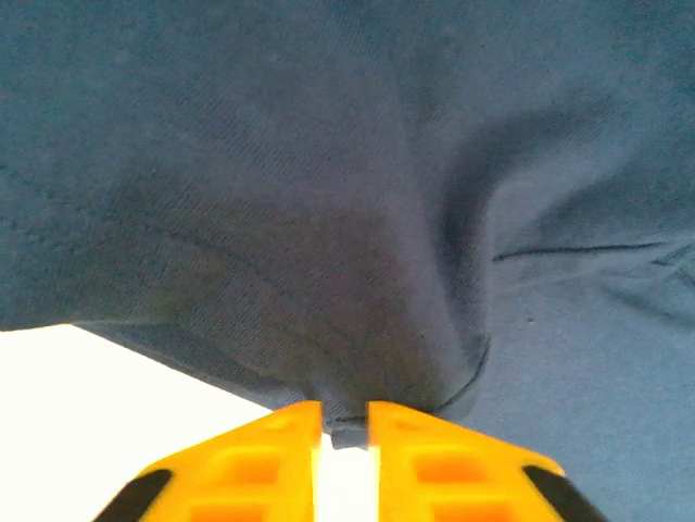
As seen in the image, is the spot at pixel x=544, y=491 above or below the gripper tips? below
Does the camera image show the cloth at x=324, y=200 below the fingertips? no
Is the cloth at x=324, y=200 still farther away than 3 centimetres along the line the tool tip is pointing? no
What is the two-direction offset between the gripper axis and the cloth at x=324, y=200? left 0.4 centimetres; up 4.6 centimetres
